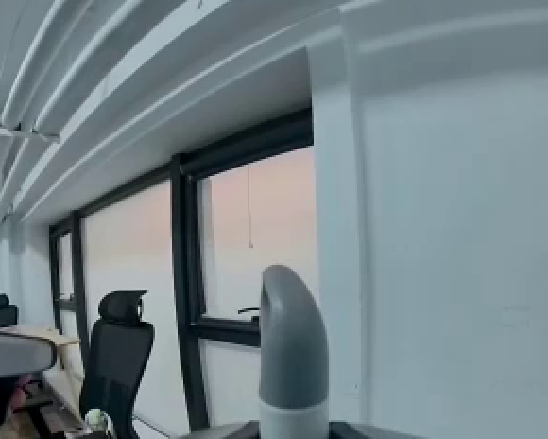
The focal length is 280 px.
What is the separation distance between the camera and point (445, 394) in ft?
1.635

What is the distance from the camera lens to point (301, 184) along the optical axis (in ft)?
3.714

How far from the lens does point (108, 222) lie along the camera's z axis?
2145 mm

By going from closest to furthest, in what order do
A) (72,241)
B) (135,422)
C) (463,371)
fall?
(463,371) → (135,422) → (72,241)

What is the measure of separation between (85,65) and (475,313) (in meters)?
1.533

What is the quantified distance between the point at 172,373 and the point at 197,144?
1.304m

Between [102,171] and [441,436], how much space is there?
200.7 cm

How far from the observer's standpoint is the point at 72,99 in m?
1.218

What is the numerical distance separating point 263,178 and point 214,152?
29.8 centimetres

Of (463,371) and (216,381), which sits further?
(216,381)

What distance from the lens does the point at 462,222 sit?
546 millimetres

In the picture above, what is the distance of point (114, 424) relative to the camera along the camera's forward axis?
0.946 m

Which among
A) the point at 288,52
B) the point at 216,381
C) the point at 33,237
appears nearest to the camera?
the point at 288,52

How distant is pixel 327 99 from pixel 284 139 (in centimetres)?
42.0

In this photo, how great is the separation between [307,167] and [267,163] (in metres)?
0.193

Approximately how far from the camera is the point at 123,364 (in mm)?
1081

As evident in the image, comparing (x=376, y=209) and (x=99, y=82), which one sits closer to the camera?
(x=376, y=209)

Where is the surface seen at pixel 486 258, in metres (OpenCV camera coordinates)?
(0.445, 0.064, 0.505)

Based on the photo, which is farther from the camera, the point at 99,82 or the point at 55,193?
the point at 55,193

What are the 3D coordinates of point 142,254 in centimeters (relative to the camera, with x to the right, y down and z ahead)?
(-85.5, 20.4, 177.7)

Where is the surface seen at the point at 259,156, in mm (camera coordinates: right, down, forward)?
(-61, -269, 1227)

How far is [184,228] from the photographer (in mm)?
1449

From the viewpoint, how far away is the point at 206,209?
1.457 m
